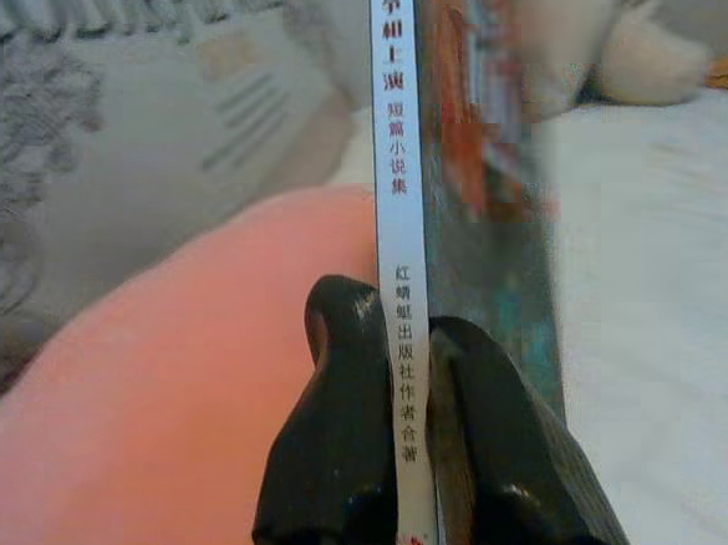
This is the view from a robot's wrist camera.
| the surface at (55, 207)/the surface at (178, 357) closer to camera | the surface at (178, 357) |
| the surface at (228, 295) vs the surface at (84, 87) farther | the surface at (84, 87) |
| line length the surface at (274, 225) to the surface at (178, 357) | 10.4 centimetres |
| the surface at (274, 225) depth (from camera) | 27.4 centimetres |
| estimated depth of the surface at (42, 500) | 15.3 centimetres |
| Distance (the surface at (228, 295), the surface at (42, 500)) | 9.7 centimetres |
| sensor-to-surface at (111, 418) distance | 17.0 centimetres |
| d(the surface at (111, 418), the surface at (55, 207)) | 20.9 centimetres |
